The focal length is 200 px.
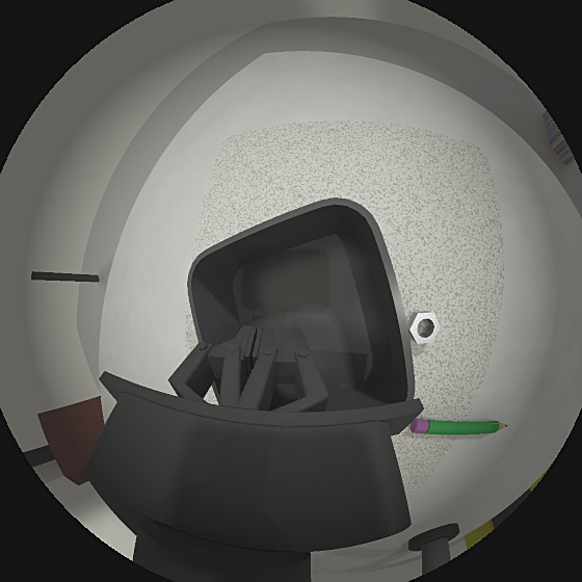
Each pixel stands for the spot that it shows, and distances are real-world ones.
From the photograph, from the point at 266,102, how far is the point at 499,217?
0.856 ft

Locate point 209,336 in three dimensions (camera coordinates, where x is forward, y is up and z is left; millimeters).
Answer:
(110, -28, 50)

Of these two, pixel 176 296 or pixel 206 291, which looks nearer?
pixel 206 291

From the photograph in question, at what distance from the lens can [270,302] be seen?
0.455 ft

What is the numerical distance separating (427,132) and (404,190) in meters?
0.077

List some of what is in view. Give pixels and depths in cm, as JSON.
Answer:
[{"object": "tray", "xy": [312, 300], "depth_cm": 12.9}, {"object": "marker", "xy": [454, 427], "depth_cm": 8.5}, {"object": "nut", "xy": [430, 329], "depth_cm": 10.2}]

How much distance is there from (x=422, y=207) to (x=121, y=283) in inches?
15.07

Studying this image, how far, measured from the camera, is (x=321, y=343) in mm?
127

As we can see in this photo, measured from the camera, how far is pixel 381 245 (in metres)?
0.075

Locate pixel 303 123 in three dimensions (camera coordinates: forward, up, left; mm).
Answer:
(134, 157, -12)

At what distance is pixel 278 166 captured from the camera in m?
0.141

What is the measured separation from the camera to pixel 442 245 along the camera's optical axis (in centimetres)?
10.4

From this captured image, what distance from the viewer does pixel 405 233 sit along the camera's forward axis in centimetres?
11.2

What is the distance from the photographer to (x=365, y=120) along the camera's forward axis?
118 mm

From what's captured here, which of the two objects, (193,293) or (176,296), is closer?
(193,293)

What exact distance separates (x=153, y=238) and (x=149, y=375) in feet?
0.602

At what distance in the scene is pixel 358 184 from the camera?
0.400 ft

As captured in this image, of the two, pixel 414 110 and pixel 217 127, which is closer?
pixel 414 110
